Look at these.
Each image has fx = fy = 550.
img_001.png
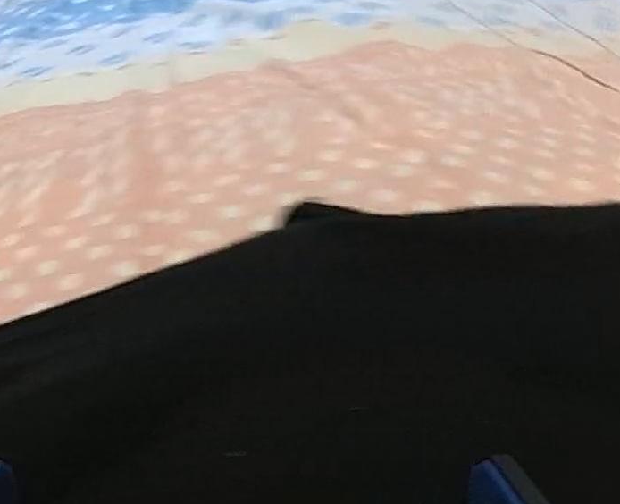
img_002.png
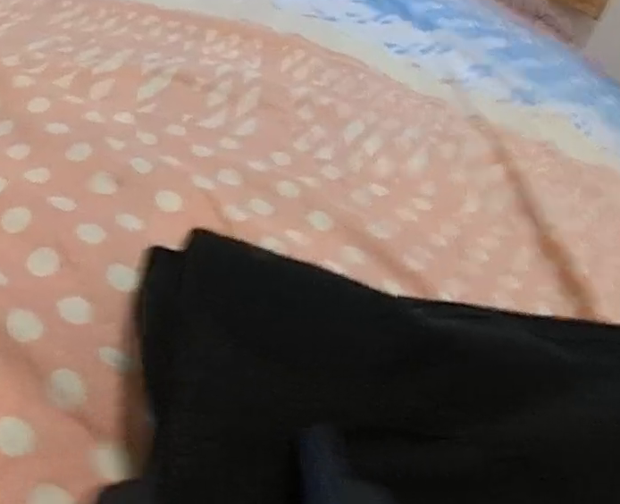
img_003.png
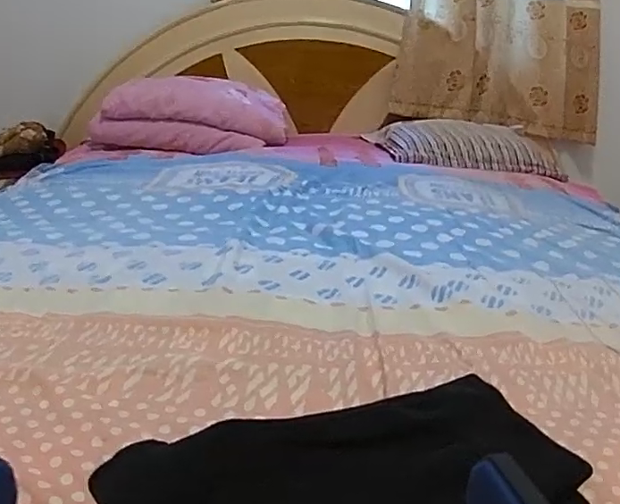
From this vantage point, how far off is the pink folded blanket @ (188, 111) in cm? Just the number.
153.6
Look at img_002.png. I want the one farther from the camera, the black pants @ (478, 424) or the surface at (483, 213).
surface at (483, 213)
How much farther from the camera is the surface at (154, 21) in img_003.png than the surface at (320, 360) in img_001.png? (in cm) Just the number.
173.2
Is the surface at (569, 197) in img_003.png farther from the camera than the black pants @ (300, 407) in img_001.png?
yes
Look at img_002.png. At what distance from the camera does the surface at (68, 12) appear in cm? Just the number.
29.0
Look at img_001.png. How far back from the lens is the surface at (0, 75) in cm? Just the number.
42.2
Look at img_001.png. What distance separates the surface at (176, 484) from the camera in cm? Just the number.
11.3
